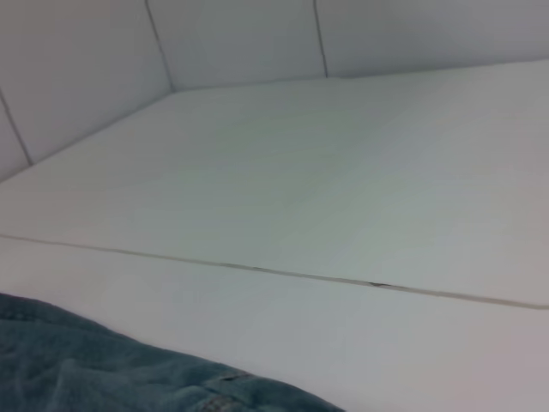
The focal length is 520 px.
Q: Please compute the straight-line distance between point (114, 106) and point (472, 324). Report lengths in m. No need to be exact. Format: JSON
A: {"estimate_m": 0.87}
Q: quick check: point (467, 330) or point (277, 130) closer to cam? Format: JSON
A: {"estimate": "point (467, 330)"}
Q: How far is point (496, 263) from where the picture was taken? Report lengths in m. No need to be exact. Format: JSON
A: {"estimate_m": 0.39}
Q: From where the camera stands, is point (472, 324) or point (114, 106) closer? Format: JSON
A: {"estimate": "point (472, 324)"}
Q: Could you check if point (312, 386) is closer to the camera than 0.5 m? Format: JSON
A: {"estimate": true}
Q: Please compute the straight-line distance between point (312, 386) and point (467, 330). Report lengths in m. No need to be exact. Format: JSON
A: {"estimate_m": 0.10}
